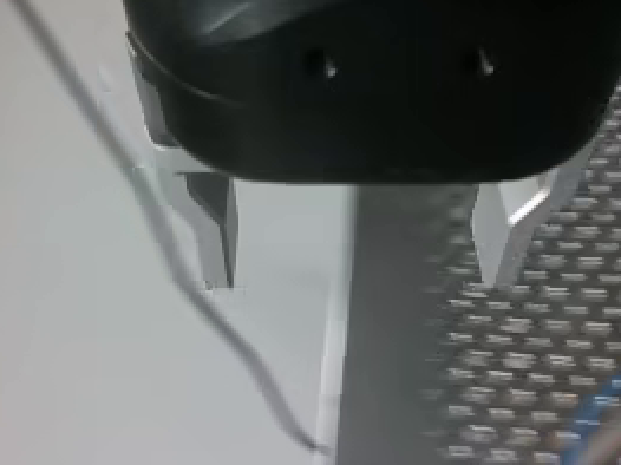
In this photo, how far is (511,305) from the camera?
38.7 centimetres

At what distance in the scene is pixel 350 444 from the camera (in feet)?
1.144

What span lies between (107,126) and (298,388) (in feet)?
0.744

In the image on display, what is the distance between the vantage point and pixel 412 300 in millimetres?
391

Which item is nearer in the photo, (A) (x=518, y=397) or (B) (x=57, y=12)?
(A) (x=518, y=397)

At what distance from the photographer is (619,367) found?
14.39 inches

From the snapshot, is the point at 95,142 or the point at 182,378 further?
the point at 95,142

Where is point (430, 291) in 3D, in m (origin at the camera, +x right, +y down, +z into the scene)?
(0.066, 0.032, 0.394)

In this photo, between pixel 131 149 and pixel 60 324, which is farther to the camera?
pixel 131 149

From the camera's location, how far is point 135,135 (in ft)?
1.553

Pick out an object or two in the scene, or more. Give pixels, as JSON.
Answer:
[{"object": "dark cord", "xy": [149, 211]}]

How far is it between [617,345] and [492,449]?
0.290ft

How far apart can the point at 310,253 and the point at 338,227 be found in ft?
0.079

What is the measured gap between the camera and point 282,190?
17.40 inches

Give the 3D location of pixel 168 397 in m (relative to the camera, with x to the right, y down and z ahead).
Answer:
(-0.074, 0.086, 0.371)

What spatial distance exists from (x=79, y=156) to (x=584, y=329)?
0.322 m

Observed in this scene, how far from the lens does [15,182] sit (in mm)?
456

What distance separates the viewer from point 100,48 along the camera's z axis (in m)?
0.521
